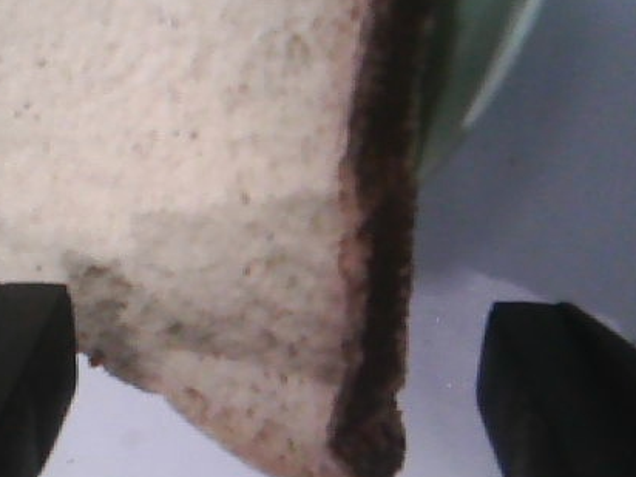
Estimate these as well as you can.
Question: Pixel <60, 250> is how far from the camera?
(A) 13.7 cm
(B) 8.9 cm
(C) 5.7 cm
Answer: (A) 13.7 cm

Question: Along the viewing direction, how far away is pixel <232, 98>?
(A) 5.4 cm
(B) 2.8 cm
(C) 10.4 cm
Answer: (C) 10.4 cm

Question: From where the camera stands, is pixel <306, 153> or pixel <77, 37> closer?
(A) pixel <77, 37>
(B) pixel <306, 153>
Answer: (B) pixel <306, 153>

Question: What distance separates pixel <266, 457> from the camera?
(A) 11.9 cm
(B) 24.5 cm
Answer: (A) 11.9 cm

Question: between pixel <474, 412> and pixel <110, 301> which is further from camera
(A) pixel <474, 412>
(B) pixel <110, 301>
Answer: (A) pixel <474, 412>

